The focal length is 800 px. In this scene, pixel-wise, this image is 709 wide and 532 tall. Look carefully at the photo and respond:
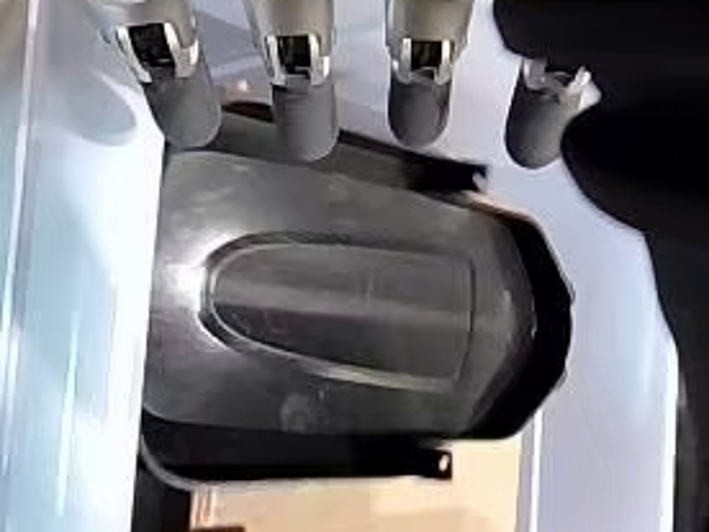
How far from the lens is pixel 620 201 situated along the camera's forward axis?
65 mm

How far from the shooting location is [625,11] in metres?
0.057

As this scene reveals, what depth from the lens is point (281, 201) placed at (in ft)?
1.139

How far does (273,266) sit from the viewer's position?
1.137ft

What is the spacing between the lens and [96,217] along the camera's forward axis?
17.4 centimetres

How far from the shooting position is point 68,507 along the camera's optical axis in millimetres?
163

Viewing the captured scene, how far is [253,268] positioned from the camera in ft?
1.118

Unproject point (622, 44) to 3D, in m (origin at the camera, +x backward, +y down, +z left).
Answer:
(-0.059, -0.016, -0.019)

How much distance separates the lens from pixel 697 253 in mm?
60

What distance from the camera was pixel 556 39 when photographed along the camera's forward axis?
65 millimetres
